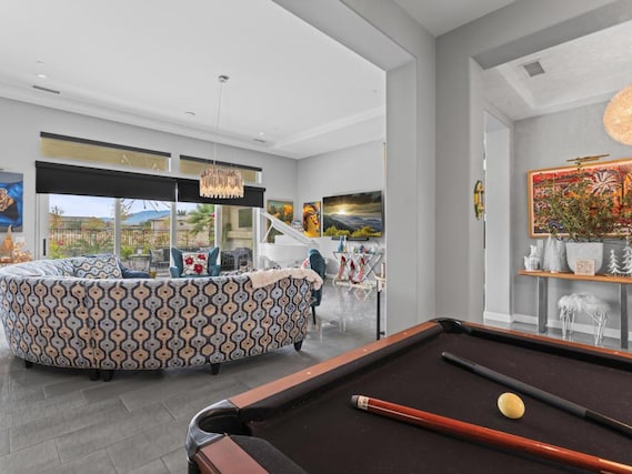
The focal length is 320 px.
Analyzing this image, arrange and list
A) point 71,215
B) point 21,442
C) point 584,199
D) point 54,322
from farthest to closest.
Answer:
point 71,215 → point 584,199 → point 54,322 → point 21,442

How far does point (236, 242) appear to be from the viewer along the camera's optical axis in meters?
7.79

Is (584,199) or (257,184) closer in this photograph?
(584,199)

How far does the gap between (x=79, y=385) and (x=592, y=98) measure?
613cm

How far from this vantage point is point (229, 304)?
2.72 m

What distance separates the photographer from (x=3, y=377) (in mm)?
2585

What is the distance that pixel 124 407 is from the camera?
218cm

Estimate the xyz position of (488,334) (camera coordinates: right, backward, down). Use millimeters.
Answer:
(806, -1497, 458)

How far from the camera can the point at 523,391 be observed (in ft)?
3.16

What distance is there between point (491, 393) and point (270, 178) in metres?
7.76

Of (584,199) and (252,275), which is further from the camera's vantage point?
(584,199)

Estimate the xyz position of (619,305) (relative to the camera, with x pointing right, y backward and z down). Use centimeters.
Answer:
(356, -378, 81)

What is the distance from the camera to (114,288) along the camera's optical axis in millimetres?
2472

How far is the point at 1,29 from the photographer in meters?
3.31

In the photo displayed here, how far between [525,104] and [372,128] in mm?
2768

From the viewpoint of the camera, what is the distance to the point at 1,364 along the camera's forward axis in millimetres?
2842

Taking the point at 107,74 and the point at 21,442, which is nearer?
the point at 21,442

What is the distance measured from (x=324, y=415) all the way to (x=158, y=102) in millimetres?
5720

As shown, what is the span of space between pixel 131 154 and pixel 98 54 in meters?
2.55

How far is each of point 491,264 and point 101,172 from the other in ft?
21.9

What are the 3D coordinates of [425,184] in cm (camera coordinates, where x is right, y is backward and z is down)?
(92, -268, -44)

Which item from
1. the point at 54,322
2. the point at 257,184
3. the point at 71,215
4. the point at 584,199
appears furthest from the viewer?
the point at 257,184

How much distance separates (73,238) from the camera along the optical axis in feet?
18.2
